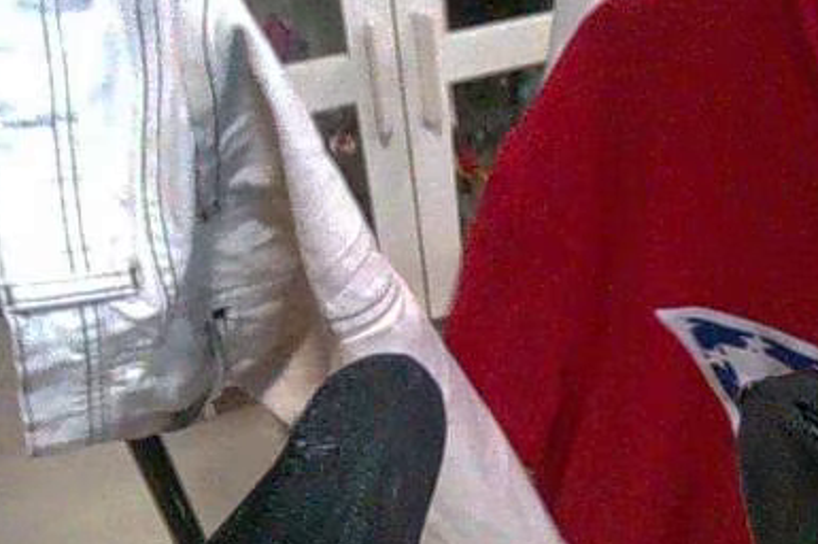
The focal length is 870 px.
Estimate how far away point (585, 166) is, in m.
0.376
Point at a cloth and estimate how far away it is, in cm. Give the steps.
Location: (185, 251)
Edge pixels: (17, 363), (340, 174)
Apparent span = √((340 - 17)² + (363 - 174)²) = 374 px
Physical span ≈ 14.9 cm
Depth = focal length × physical span / apparent span = 870 × 14.9 / 374 = 34.7 cm
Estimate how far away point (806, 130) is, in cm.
30.2
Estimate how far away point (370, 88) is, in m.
1.044
